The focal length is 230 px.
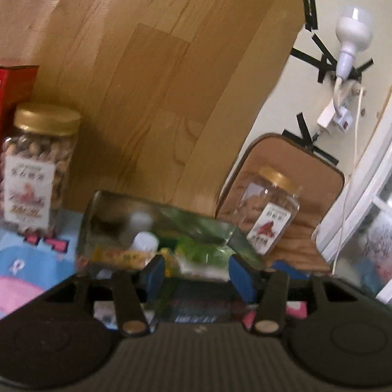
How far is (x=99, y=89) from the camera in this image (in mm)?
290

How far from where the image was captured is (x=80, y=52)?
249mm

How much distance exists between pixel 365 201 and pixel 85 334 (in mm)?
720

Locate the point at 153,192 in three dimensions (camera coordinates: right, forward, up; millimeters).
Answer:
(-78, 408, 6)

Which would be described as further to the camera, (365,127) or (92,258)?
(365,127)

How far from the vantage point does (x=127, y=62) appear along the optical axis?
0.922ft

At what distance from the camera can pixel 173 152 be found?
0.38m

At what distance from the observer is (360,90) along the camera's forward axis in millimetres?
319

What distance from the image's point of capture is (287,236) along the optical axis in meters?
0.54

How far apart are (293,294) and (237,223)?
308 millimetres

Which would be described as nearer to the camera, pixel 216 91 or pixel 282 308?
pixel 282 308

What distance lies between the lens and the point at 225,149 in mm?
407

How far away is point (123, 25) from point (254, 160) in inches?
13.18

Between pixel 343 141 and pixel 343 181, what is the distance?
11.6 cm

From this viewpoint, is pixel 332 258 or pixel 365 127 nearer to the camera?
pixel 365 127

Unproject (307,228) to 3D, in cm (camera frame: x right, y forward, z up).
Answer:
(32.0, 58.2, -9.0)

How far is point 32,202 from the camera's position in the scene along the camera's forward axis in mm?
204
